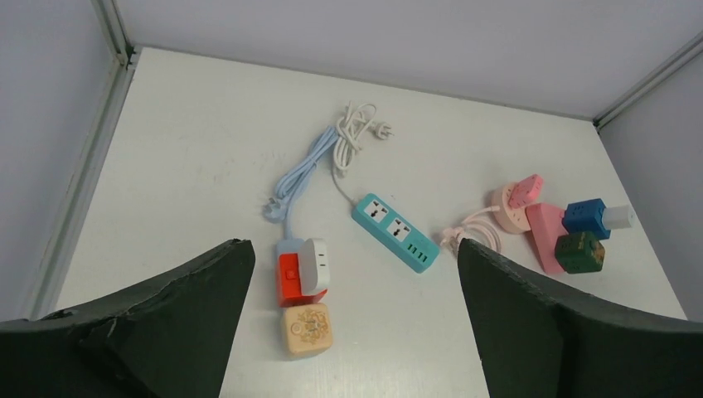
dist the teal power strip at pixel (376, 217) to the beige cube socket at pixel (306, 318): 22.2 centimetres
width of the teal power strip in scene: 5.6 centimetres
the teal power strip end-to-end length: 15.7 centimetres
the beige cube socket at pixel (306, 318) range from camera: 45.3 centimetres
the teal power strip camera distance: 61.6 centimetres
the beige cube socket at pixel (306, 318) width: 5.9 centimetres
the white plug at pixel (313, 261) depth: 43.5 centimetres
